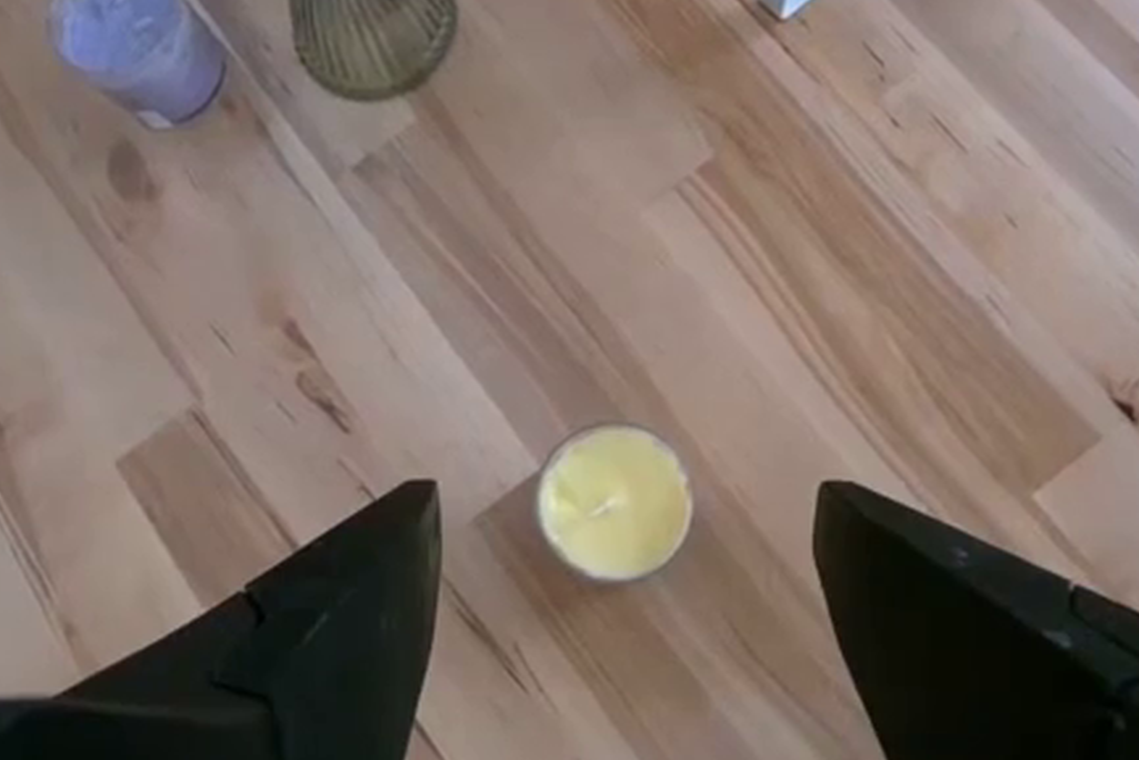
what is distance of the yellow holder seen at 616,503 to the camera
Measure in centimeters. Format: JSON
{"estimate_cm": 27.6}
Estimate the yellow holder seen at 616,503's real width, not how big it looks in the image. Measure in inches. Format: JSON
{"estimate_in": 2.0}
